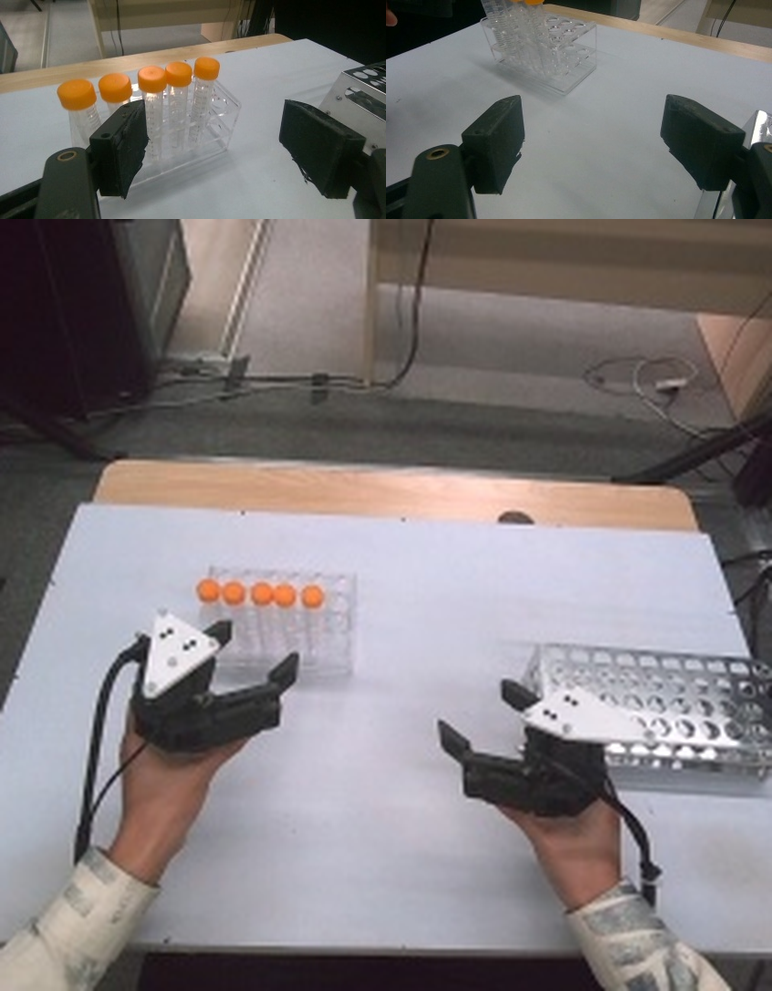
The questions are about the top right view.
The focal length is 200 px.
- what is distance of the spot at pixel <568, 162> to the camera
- 20.1 cm
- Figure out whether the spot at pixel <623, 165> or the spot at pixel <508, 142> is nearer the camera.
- The spot at pixel <508, 142>
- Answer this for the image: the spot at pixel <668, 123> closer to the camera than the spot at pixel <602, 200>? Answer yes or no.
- Yes
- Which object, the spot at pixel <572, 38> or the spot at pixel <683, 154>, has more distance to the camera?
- The spot at pixel <572, 38>
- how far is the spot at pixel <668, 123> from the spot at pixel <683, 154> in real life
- 1.6 cm
